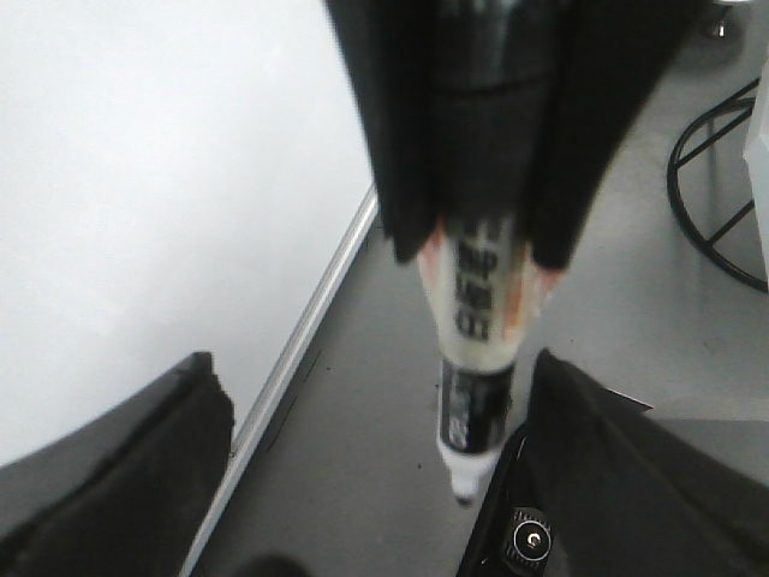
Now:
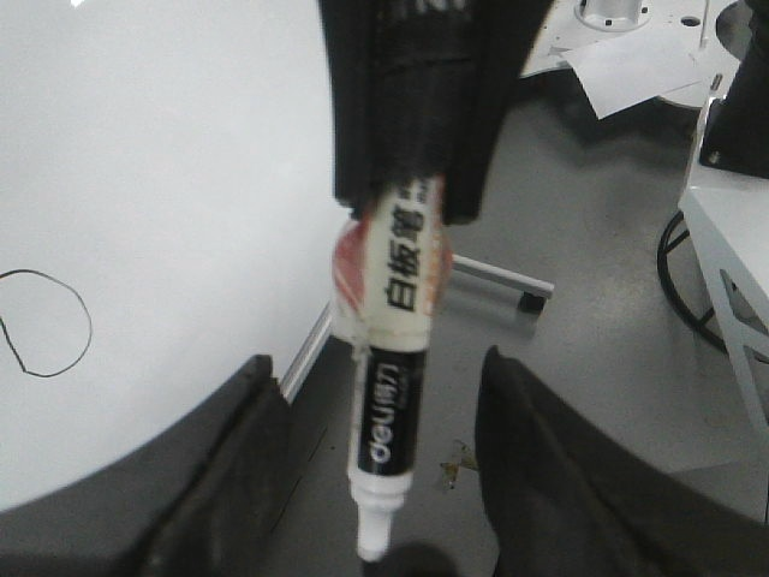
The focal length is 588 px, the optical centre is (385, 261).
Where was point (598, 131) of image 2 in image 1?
hidden
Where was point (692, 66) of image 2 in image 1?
out of view
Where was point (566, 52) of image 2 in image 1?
out of view
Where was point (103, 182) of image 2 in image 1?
[54, 135]
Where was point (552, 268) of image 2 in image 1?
hidden
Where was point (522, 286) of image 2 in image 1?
hidden
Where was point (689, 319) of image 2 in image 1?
[696, 239]
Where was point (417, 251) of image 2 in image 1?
moved
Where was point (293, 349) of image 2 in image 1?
[296, 316]
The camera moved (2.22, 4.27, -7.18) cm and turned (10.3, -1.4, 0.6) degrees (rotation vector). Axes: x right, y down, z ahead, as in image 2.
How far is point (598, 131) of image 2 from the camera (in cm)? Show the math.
Match in image 1: hidden, so can't triangulate
Depth ≈ 166.1 cm
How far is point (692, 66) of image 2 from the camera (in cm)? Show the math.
Match in image 1: out of view, so can't triangulate
Depth ≈ 157.0 cm
